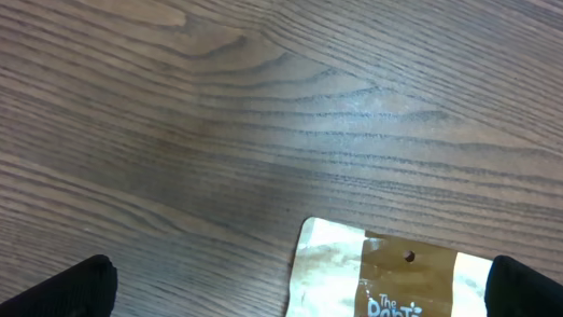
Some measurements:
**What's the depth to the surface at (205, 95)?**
0.234 m

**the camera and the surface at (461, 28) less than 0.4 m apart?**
yes

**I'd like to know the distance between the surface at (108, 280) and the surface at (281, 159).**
0.156 m

